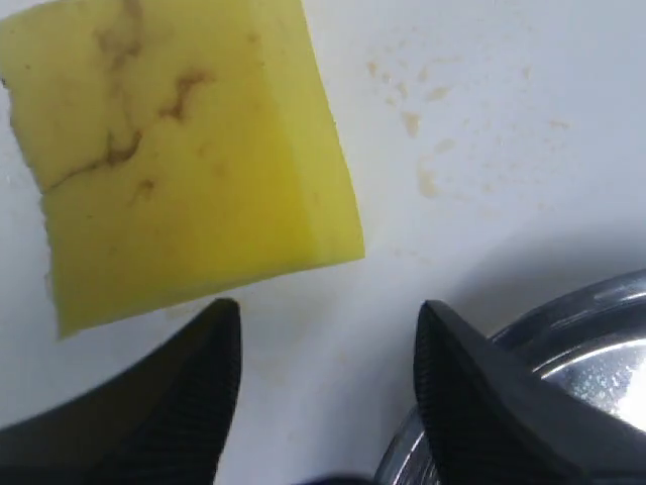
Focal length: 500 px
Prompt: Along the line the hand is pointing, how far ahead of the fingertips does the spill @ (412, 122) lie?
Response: 4 inches

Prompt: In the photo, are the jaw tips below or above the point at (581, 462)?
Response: above

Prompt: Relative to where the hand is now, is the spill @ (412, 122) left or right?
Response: right

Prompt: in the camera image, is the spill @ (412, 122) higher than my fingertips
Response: yes

